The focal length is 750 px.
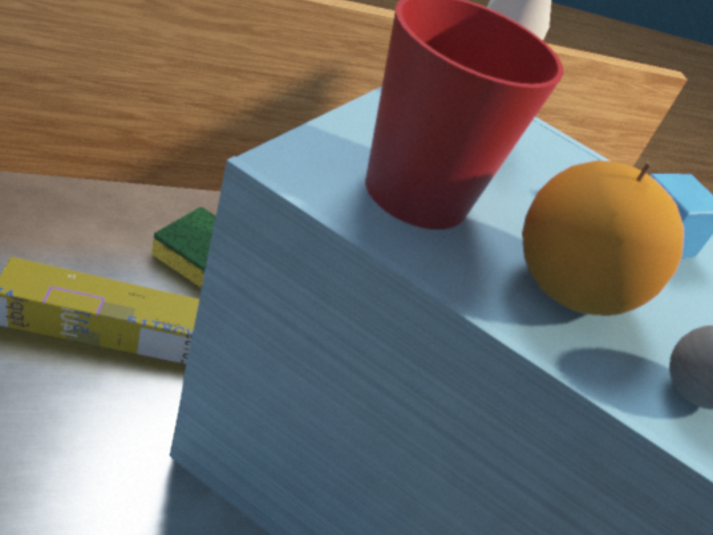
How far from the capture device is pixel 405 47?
366mm

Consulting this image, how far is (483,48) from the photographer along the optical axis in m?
0.427

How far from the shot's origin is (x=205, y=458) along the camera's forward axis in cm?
56.5

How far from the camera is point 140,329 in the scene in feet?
2.097

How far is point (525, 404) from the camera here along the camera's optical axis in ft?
1.237

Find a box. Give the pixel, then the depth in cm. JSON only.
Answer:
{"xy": [93, 309], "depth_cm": 63.2}

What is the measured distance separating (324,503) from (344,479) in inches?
1.42

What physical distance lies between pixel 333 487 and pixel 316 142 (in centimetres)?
22.4

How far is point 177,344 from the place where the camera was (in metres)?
0.649

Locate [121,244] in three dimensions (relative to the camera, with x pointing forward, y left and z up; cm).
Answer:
(75.4, 22.8, 2.1)

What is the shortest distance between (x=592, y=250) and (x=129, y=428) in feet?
1.330

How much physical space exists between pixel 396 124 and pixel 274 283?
118 millimetres

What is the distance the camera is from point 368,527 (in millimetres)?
495

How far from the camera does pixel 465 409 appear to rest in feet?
1.315

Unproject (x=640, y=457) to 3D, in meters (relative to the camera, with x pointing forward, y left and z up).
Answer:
(0.352, -0.138, -0.092)
